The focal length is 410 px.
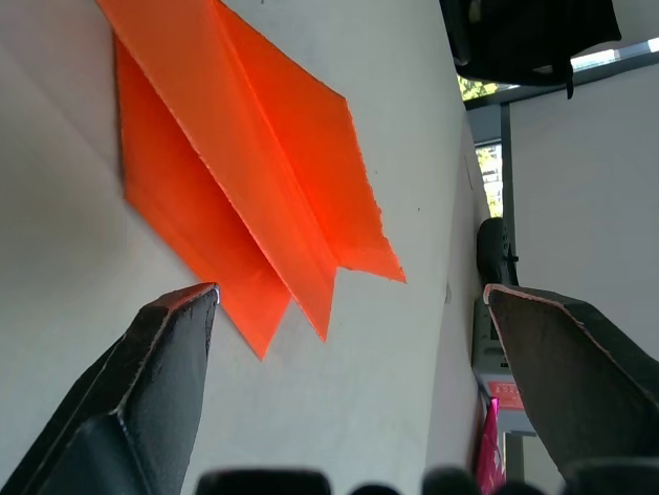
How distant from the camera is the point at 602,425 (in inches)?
2.61

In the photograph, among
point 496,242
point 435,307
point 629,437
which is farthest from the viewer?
point 496,242

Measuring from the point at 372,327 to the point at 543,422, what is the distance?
0.159 m

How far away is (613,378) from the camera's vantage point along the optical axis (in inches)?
2.50

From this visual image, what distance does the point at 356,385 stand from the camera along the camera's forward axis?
0.713 ft

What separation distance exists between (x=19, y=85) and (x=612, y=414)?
134mm

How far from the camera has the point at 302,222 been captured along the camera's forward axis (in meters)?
0.156

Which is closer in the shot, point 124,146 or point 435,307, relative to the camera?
point 124,146

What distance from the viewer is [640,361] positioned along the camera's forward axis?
63 mm

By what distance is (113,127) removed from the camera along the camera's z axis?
11.0 centimetres

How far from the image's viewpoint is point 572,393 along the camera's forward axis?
7.3 centimetres

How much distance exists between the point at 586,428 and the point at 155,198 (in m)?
0.116

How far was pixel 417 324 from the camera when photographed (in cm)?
30.0

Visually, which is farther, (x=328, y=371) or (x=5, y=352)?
(x=328, y=371)

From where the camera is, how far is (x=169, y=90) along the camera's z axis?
10.7 centimetres

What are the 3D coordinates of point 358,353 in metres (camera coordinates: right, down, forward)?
(0.016, 0.058, 0.223)

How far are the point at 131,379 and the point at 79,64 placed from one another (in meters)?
0.086

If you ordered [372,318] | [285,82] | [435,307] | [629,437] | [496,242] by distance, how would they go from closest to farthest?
[629,437] < [285,82] < [372,318] < [435,307] < [496,242]

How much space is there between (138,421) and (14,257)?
52 millimetres

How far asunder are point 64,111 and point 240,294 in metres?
0.076

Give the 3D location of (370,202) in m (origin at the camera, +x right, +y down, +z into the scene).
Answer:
(0.015, -0.016, 0.152)

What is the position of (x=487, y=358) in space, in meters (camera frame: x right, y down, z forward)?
(0.168, 0.117, 0.431)

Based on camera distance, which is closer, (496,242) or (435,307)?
(435,307)
